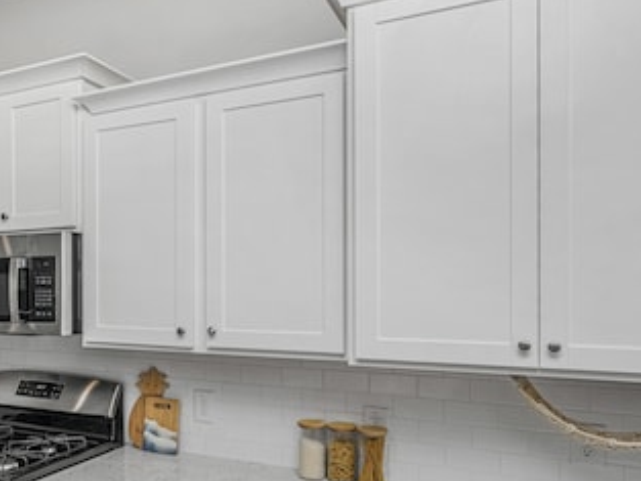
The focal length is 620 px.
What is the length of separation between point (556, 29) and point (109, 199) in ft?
4.71

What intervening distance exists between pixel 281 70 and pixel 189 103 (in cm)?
34

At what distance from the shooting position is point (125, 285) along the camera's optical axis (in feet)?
7.10

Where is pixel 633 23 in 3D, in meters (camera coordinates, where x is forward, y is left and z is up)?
(1.69, -0.69, 0.49)

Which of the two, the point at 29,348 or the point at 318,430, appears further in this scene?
the point at 29,348

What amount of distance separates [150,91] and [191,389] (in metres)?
1.14

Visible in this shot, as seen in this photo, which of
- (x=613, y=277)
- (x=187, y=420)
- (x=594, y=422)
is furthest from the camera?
(x=187, y=420)

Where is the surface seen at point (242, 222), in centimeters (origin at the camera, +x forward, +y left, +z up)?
(203, 26, 6)

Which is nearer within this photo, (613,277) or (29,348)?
(613,277)

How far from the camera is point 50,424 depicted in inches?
97.2

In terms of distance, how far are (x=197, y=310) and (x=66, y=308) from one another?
545 millimetres

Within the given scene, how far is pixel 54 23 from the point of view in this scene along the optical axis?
282 cm

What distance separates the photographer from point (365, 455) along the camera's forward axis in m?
2.08

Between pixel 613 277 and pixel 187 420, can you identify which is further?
pixel 187 420

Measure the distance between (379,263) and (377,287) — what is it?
7cm

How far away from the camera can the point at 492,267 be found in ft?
5.68

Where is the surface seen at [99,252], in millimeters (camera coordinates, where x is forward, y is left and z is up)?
(2199, 814, -41)

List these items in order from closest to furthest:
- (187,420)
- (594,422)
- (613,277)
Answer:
1. (613,277)
2. (594,422)
3. (187,420)

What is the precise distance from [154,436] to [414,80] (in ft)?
5.16

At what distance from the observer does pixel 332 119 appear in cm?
197

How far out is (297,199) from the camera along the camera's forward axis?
6.49ft

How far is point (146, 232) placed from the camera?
2.15 meters

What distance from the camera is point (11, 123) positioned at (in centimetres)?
233
